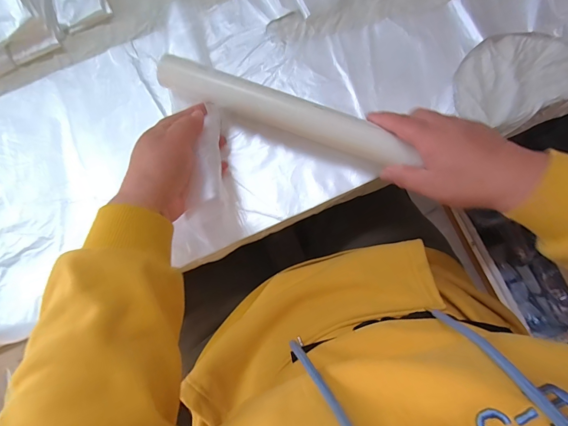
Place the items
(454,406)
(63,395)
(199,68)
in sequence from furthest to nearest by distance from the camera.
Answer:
(199,68)
(63,395)
(454,406)

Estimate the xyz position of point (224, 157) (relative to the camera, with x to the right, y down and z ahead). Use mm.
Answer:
(-70, -65, 390)

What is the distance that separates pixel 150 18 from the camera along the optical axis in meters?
0.444

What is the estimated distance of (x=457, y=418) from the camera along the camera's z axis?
18.2 centimetres

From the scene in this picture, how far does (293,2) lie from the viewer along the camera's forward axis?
0.429m

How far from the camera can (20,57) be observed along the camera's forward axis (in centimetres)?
43.0

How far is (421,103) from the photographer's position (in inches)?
15.95

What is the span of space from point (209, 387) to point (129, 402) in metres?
0.135

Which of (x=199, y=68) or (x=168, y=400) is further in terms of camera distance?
(x=199, y=68)

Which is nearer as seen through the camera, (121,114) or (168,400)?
(168,400)

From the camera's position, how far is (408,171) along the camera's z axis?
0.342 meters

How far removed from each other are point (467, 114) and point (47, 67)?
21.03 inches

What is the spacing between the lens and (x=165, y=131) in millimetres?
318

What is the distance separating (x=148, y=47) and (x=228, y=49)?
10.4cm

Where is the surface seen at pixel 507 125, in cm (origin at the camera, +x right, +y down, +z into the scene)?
(26.8, -10.5, 39.9)

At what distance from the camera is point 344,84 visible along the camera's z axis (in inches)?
16.16

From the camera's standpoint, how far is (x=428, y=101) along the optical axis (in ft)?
1.326

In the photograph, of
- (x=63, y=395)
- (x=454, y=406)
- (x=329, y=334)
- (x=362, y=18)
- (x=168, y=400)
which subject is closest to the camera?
(x=454, y=406)

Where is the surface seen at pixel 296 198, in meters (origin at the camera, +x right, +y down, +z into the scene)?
(0.015, -0.017, 0.390)

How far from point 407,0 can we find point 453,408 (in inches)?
18.27

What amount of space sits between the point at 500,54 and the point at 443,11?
0.295 feet

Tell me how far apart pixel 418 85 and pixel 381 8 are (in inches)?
4.81
